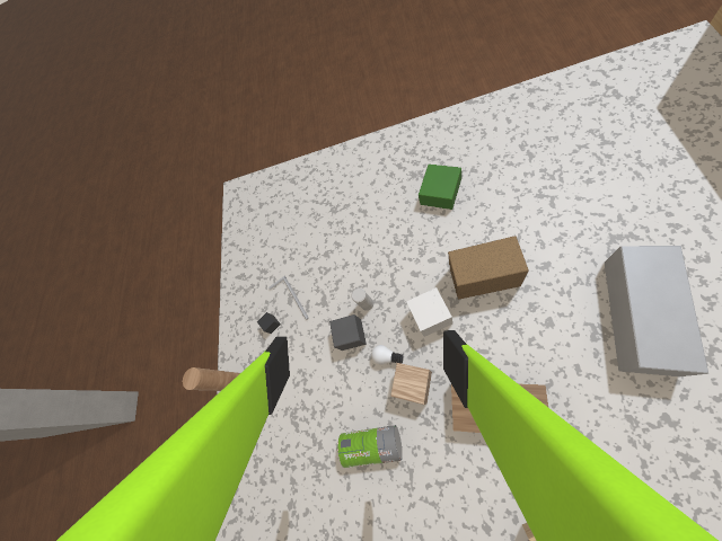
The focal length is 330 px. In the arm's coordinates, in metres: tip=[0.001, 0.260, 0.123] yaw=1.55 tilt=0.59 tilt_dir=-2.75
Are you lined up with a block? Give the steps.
Block: at (411, 383)
Where the gripper would land: (420, 378)
Offset right in the picture ≈ -0.010 m
Offset up in the picture ≈ -0.004 m
Picture right, in the arm's axes = (cos(yaw), sin(yaw)) = (cos(1.55), sin(1.55)) = (0.021, 1.000)
Picture up, in the arm's axes = (-sin(yaw), cos(yaw)) = (-1.000, 0.021)
Move = offset right × picture right + offset up × picture up = -0.010 × (0.021, 1.000) + (-0.004) × (-1.000, 0.021) = (0.004, -0.010) m
Goal = tip + move = (0.001, 0.260) + (0.004, -0.010) = (0.005, 0.250) m
Length of the move = √(0.004² + (-0.010)²) = 0.011 m
Lined up (within 0.02 m)? 0.011 < 0.02, so yes
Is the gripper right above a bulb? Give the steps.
Bulb: at (386, 355)
Where the gripper would land: (420, 378)
Offset right in the picture ≈ -0.038 m
Offset up in the picture ≈ 0.028 m
Picture right, in the arm's axes = (cos(yaw), sin(yaw)) = (cos(1.55), sin(1.55)) = (0.021, 1.000)
Picture up, in the arm's axes = (-sin(yaw), cos(yaw)) = (-1.000, 0.021)
Move = offset right × picture right + offset up × picture up = -0.038 × (0.021, 1.000) + 0.028 × (-1.000, 0.021) = (-0.029, -0.037) m
Goal = tip + move = (0.001, 0.260) + (-0.029, -0.037) = (-0.028, 0.223) m
Length of the move = √((-0.029)² + (-0.037)²) = 0.047 m
Lined up (within 0.02 m)? 0.047 ≥ 0.02, so no
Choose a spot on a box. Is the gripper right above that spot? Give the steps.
Box: at (487, 267)
Where the gripper would land: (420, 378)
Offset right in the picture ≈ 0.083 m
Offset up in the picture ≈ 0.105 m
Picture right, in the arm's axes = (cos(yaw), sin(yaw)) = (cos(1.55), sin(1.55)) = (0.021, 1.000)
Picture up, in the arm's axes = (-sin(yaw), cos(yaw)) = (-1.000, 0.021)
Move = offset right × picture right + offset up × picture up = 0.083 × (0.021, 1.000) + 0.105 × (-1.000, 0.021) = (-0.103, 0.085) m
Goal = tip + move = (0.001, 0.260) + (-0.103, 0.085) = (-0.102, 0.345) m
Length of the move = √((-0.103)² + 0.085²) = 0.134 m
Lined up (within 0.02 m)? 0.134 ≥ 0.02, so no
